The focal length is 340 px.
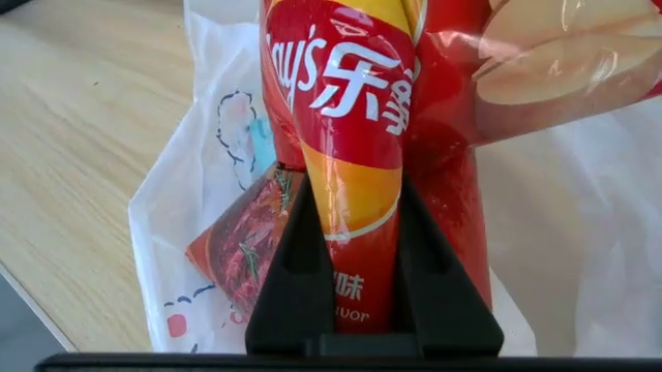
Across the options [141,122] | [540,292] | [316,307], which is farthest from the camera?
[141,122]

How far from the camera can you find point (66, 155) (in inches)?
14.15

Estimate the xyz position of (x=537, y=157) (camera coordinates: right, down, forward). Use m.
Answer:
(0.176, -0.024, 0.287)

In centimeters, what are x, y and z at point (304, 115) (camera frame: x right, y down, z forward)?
(-0.6, -1.6, 7.7)

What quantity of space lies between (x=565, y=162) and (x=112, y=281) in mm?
378

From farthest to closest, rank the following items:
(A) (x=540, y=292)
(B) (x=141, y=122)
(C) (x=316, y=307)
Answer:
(B) (x=141, y=122), (A) (x=540, y=292), (C) (x=316, y=307)

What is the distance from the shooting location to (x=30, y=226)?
30.7 centimetres

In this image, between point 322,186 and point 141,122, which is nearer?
point 322,186

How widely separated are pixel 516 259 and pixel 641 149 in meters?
0.159

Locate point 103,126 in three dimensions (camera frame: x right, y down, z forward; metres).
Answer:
(-0.254, -0.066, 0.381)

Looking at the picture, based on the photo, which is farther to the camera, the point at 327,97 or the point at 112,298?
the point at 112,298

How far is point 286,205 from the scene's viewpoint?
0.118 m

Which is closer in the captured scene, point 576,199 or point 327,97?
point 327,97

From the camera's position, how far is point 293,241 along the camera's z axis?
85 millimetres

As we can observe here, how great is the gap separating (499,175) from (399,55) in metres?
0.241

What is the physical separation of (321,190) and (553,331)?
21.0cm

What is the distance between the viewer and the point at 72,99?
16.61 inches

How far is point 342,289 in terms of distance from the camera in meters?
0.078

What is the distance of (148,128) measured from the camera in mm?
368

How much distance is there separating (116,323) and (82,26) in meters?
0.529

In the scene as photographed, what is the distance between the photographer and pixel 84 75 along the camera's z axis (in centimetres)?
45.3

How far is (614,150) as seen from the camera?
283 millimetres
